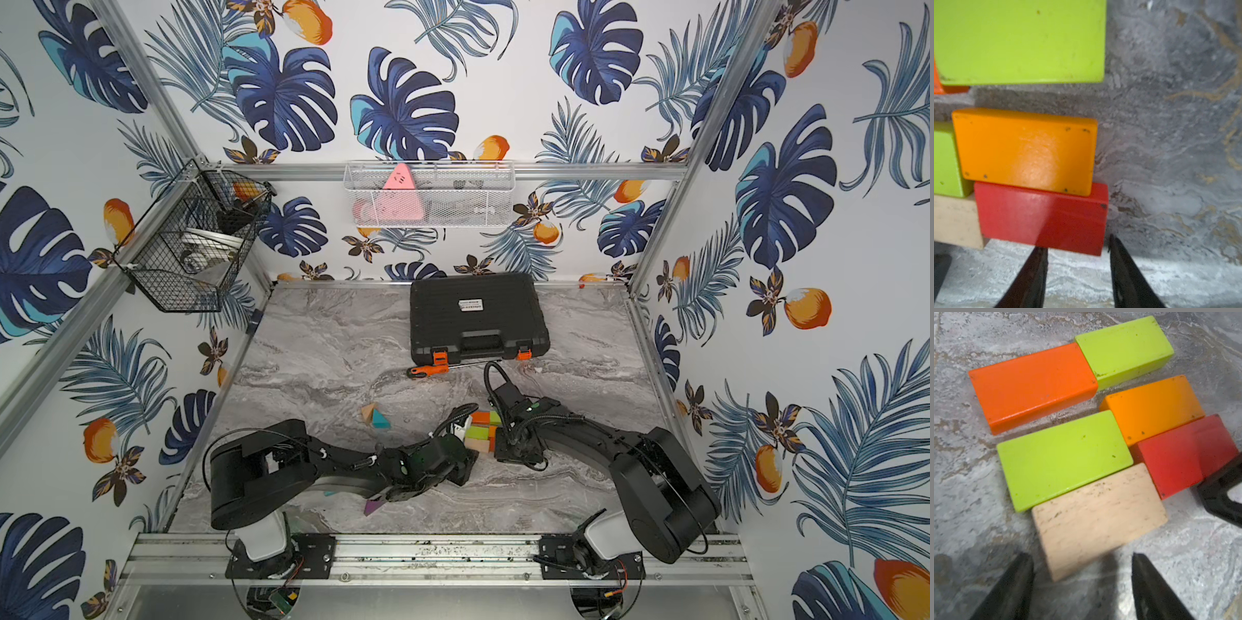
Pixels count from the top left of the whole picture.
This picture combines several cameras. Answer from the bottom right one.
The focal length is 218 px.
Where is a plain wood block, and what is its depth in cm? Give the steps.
Position in the image: (1099, 519)
Edges: (1041, 546), (1157, 493)
Size in the image = sqrt((1157 - 1041)^2 + (546 - 493)^2) = 128 px
Real size ≈ 5.4 cm
Depth = focal length * real size / size in the image = 218 * 5.4 / 128 = 9.2 cm
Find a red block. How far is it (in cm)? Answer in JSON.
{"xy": [1181, 454], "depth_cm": 10.7}
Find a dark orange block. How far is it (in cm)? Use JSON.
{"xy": [1031, 385], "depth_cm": 10.2}
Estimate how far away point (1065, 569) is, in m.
0.084
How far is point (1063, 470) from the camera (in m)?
0.092
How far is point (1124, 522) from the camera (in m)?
0.092
